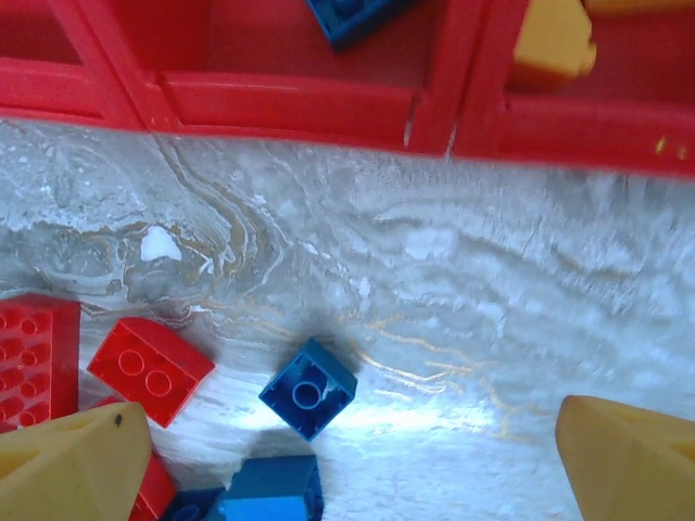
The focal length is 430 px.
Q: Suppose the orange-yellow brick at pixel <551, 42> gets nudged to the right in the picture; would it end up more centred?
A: No.
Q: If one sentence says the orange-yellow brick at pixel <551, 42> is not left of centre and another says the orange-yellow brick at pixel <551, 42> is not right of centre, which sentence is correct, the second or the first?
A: The first.
